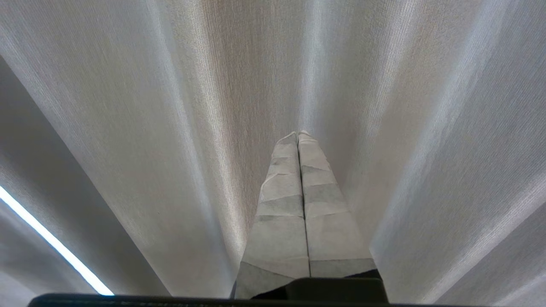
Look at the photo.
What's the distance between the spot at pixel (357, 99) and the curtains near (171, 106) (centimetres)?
Looks like 17 cm.
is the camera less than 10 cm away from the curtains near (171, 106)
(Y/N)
N
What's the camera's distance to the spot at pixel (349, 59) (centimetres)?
Looks like 23 cm.
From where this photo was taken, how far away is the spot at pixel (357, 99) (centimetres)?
About 24 cm from the camera.
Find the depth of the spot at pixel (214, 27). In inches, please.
About 8 in.
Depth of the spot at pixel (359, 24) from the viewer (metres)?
Depth: 0.21 m.
